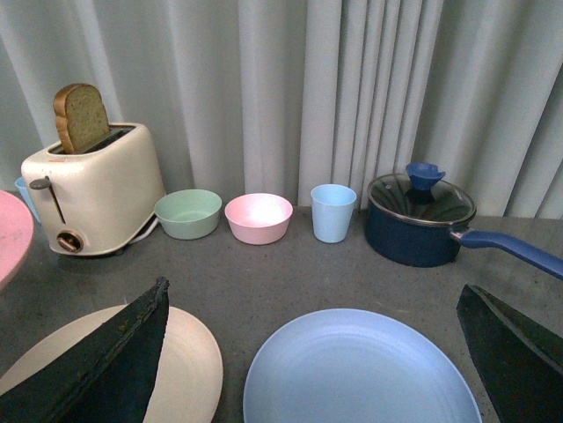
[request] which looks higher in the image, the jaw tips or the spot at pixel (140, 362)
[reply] the jaw tips
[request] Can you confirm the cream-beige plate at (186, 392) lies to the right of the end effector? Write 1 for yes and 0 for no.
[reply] 0
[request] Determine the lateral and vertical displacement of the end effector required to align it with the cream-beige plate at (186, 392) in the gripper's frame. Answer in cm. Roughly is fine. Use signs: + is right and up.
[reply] (-10, -26)
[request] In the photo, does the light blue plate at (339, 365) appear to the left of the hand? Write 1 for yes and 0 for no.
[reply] 0
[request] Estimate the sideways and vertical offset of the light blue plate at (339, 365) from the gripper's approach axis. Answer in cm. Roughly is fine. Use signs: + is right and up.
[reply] (6, -27)
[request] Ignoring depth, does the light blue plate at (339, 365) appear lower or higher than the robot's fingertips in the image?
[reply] lower
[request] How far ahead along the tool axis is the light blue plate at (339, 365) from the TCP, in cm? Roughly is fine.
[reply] 18
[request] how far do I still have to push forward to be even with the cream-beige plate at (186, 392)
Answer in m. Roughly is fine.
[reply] 0.14
